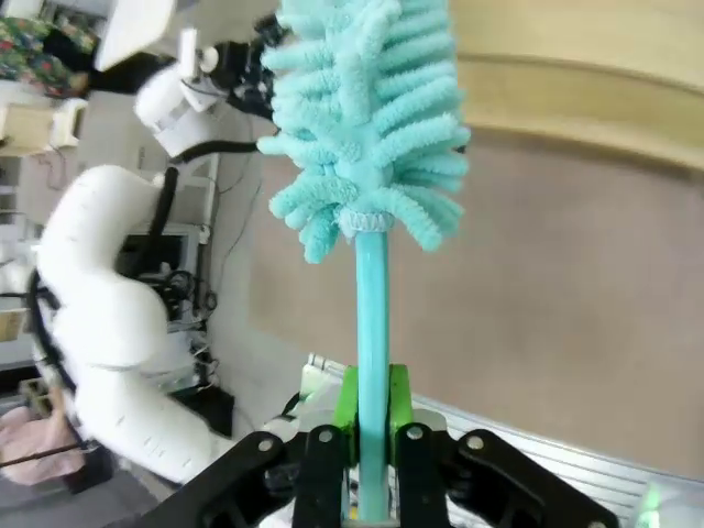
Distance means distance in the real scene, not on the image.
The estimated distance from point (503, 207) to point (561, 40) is 37cm.
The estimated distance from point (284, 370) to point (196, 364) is 69cm.
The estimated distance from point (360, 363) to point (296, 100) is 8cm.
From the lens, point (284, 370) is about 196cm away.
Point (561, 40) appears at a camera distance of 20cm.
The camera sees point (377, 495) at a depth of 11cm.
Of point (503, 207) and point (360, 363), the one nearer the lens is point (360, 363).
